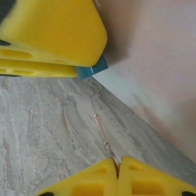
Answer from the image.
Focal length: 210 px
**Question:** Between the point at <61, 83> and the thin metal key at pixel <104, 140>, what's the distance?
**Answer:** 7.8 cm

**Question:** Between the point at <105, 11> and the point at <9, 178>, what's the distance?
**Answer:** 15.2 cm

**Question:** Between the point at <15, 126> and the point at <86, 19>, what's the distance?
**Answer:** 15.5 cm

